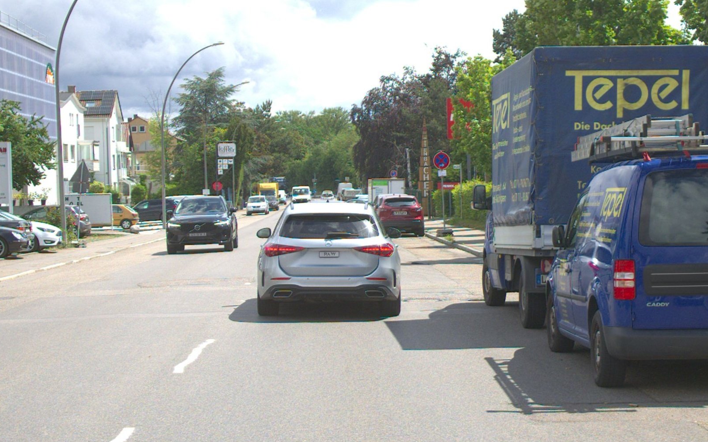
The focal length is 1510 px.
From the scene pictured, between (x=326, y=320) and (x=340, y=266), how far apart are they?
1077 millimetres

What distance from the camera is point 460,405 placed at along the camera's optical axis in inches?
439

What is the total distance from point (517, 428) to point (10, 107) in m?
60.3

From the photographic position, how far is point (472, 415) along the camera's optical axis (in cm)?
1064

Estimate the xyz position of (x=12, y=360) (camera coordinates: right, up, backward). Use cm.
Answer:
(-334, -135, -1481)

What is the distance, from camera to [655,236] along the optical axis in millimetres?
11406

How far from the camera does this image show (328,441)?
956 centimetres

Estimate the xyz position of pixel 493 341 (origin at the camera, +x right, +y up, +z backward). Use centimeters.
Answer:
(146, -125, -1581)

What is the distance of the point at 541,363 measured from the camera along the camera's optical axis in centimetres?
1381

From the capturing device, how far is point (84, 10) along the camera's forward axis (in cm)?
5046

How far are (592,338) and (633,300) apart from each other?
1.63 metres

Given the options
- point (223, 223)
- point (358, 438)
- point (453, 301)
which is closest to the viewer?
point (358, 438)

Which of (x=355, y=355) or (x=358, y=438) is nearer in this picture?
(x=358, y=438)

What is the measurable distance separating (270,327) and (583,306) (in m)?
5.44

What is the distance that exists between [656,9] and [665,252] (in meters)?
25.1

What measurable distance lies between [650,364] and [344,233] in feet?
22.4

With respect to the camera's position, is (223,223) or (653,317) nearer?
(653,317)

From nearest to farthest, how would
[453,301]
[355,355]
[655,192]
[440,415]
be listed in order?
[440,415] → [655,192] → [355,355] → [453,301]

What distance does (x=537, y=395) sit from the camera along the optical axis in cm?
1173

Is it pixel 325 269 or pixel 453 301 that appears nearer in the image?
pixel 325 269

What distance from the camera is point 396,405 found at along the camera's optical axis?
11.2 metres

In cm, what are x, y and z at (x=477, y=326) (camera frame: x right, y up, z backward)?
(143, -122, -1765)

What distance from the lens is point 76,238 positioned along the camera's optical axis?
4719 centimetres
